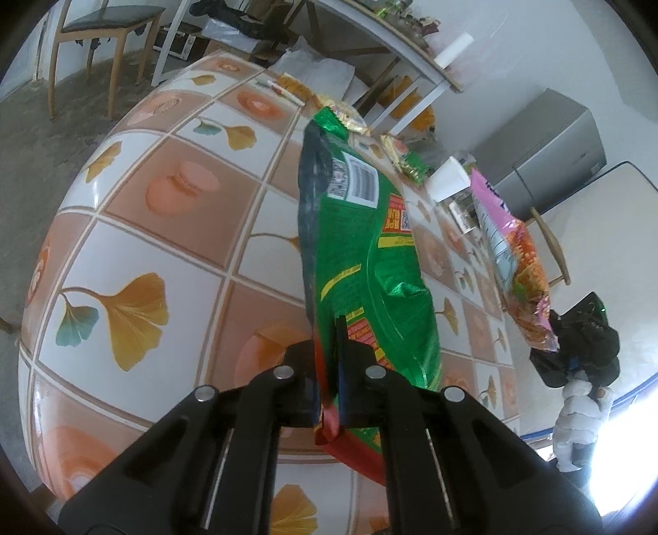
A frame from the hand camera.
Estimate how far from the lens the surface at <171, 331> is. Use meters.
The surface at <171, 331> sits about 0.107 m away.
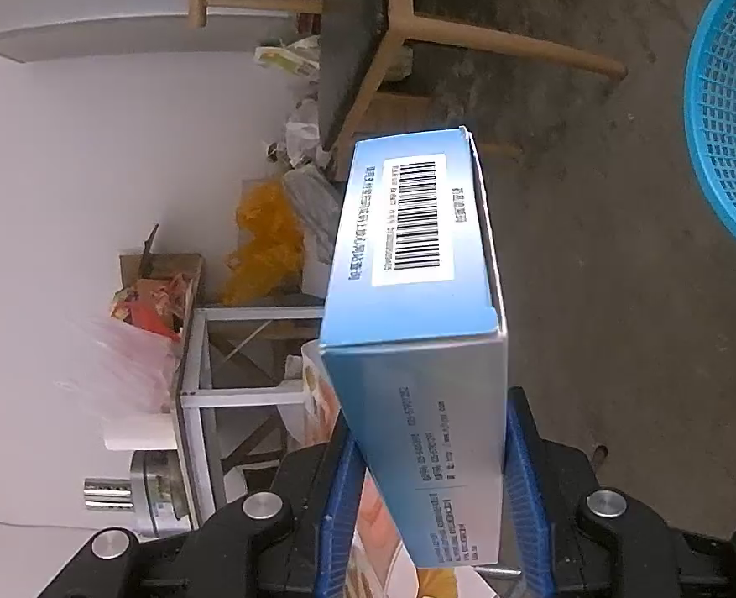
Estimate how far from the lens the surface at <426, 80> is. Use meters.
The surface at <426, 80> sits about 1.515 m away.
